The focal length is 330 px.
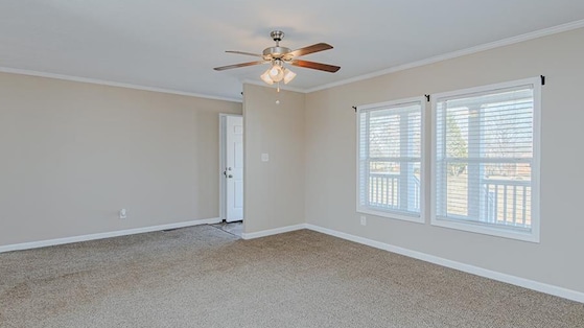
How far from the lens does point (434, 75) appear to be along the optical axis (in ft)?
13.2

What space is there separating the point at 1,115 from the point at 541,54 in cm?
621

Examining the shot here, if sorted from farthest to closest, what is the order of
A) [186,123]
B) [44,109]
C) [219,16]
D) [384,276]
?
[186,123] > [44,109] > [384,276] > [219,16]

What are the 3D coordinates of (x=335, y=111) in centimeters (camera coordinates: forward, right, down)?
(524, 67, -82)

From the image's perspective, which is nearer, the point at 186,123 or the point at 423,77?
the point at 423,77

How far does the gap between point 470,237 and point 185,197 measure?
174 inches

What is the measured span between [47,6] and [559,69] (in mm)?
4358

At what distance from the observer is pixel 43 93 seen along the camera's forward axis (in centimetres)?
447

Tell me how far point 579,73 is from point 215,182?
5.24m

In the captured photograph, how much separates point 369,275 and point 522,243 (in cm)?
150

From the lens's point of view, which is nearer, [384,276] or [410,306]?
[410,306]

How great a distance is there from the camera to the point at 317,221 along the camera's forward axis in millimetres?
5602

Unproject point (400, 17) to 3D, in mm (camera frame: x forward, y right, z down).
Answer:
(2828, 899, -1222)

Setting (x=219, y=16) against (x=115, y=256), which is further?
(x=115, y=256)

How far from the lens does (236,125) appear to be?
637 centimetres

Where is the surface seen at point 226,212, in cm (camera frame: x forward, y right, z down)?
(628, -125, 92)

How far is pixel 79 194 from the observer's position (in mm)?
4804

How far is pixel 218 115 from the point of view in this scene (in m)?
6.31

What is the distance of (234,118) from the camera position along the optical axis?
248 inches

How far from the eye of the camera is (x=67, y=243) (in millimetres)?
4639

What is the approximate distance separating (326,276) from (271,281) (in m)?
0.60

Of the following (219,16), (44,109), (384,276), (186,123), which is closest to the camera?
(219,16)

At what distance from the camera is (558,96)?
315 cm
